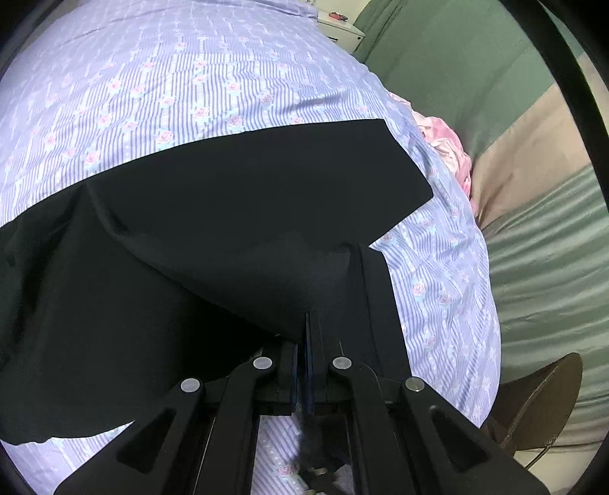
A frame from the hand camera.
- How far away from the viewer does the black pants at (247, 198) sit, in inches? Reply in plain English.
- That's 9.4 inches.
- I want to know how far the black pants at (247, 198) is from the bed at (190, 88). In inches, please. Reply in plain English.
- They're about 9.1 inches apart.
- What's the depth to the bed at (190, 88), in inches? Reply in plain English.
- Estimated at 10.2 inches.
